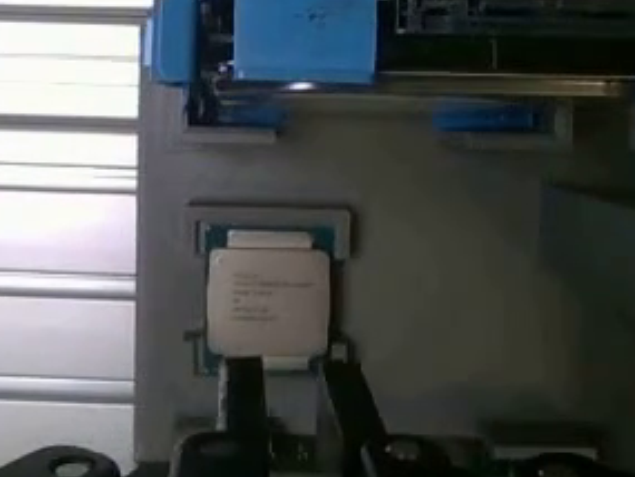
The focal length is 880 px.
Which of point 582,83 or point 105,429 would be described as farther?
point 105,429

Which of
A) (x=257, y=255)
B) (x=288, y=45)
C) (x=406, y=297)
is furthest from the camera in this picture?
(x=406, y=297)

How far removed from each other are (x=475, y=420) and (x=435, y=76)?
0.197 meters

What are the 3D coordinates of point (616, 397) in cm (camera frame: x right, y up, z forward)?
(10.6, -5.6, 33.6)

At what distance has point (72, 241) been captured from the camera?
318 mm

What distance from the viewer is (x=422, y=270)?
324 mm

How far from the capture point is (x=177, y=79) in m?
0.151

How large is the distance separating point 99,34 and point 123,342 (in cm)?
11.4

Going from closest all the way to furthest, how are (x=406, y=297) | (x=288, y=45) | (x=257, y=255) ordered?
(x=288, y=45)
(x=257, y=255)
(x=406, y=297)

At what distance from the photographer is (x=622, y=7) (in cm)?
16.7

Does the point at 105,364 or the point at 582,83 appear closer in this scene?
the point at 582,83

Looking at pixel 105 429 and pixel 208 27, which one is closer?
pixel 208 27

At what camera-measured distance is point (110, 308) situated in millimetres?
323

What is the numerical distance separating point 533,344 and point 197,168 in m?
0.137

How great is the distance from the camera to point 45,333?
323 millimetres

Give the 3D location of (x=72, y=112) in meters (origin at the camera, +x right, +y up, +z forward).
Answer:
(-0.089, 0.046, 0.310)

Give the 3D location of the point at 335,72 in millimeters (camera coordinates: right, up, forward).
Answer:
(3, 30, 157)

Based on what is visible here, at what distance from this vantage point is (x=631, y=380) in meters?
0.335

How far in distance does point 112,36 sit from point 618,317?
0.681 ft

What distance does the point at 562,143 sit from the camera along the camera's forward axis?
28.4 cm

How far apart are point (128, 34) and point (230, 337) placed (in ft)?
0.374

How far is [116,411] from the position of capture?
1.078 feet
